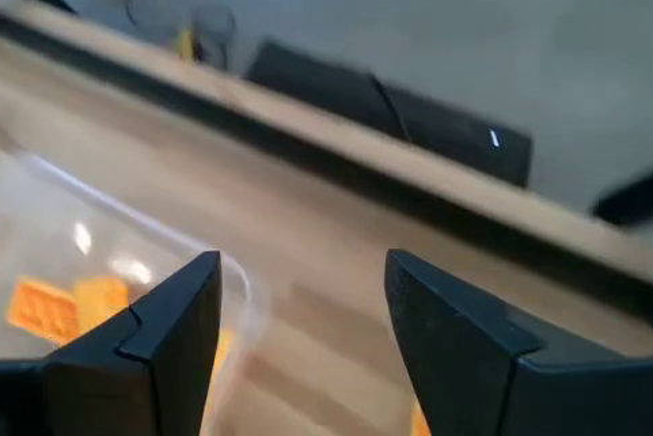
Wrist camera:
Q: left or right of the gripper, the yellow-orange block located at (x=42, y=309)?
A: For the yellow-orange block located at (x=42, y=309), it's left.
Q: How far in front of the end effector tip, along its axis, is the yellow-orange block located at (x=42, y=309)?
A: The yellow-orange block located at (x=42, y=309) is 173 millimetres ahead.
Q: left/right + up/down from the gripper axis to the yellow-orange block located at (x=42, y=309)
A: The sideways and vertical offset from the gripper's axis to the yellow-orange block located at (x=42, y=309) is 172 millimetres left and 136 millimetres down.
